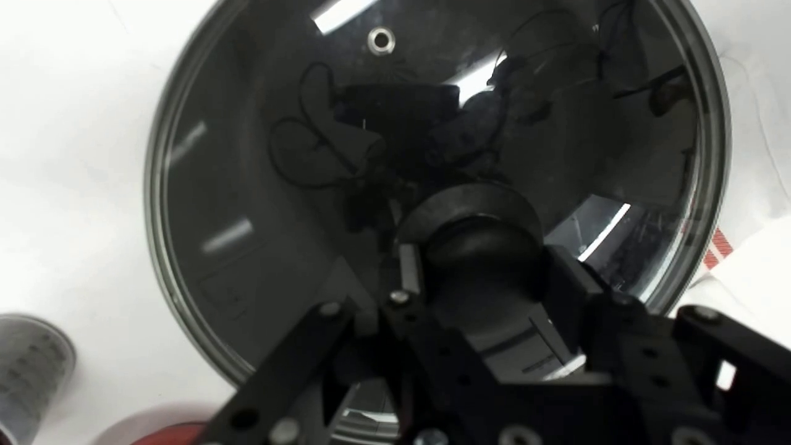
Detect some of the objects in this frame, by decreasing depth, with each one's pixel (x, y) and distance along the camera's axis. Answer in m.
1. white cloth with red stripes: [743, 275], 0.389 m
2. gray cup: [37, 360], 0.290 m

